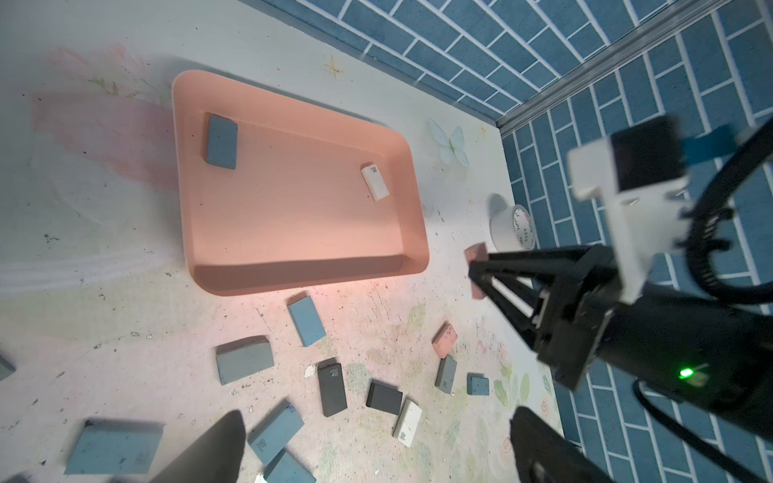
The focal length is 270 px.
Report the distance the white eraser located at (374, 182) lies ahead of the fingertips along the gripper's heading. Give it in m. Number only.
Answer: 0.316
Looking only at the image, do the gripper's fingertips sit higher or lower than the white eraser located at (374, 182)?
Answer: Lower.
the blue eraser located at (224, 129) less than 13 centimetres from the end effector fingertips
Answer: No.
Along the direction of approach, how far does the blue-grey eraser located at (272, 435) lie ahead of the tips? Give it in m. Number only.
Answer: 0.089
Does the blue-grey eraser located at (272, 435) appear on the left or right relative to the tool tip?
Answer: left
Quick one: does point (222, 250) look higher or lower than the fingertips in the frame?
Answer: Higher.
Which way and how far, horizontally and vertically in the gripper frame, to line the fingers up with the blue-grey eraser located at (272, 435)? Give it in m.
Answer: left by 0.095 and down by 0.155
